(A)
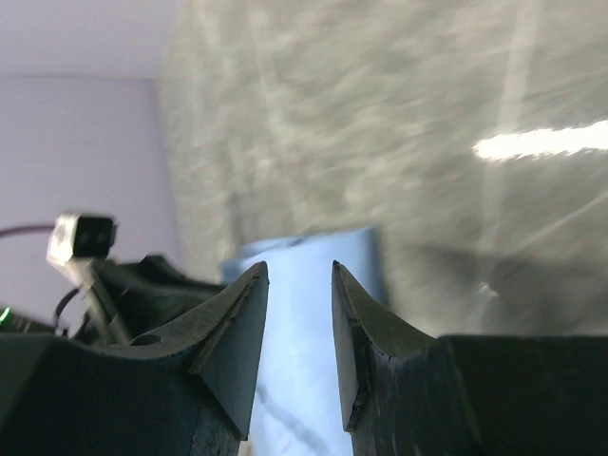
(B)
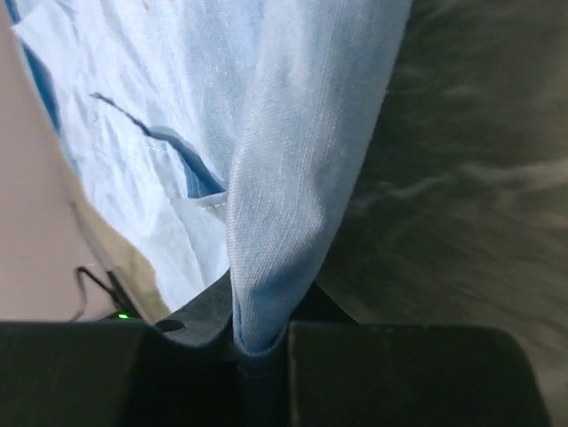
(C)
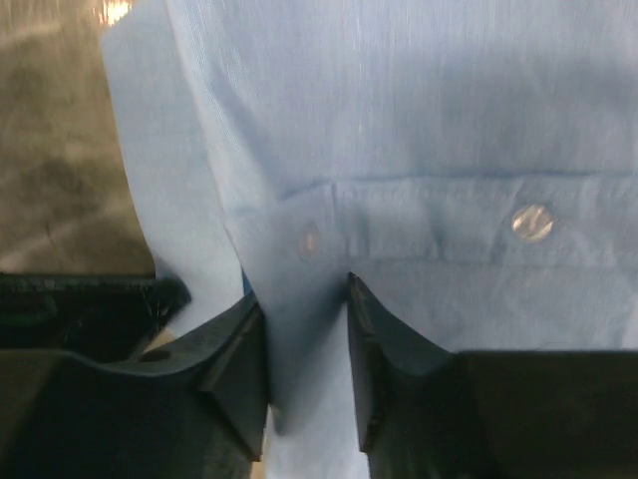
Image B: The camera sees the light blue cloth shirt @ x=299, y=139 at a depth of 81mm.
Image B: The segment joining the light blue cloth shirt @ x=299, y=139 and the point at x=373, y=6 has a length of 28mm.
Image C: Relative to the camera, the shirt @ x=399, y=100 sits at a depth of 135mm.
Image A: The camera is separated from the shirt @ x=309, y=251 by 214mm.
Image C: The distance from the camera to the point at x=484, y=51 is 127mm.
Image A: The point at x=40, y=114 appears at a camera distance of 655mm.
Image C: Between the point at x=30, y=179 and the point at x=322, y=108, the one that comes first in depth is the point at x=322, y=108.
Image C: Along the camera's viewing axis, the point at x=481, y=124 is 135mm out.
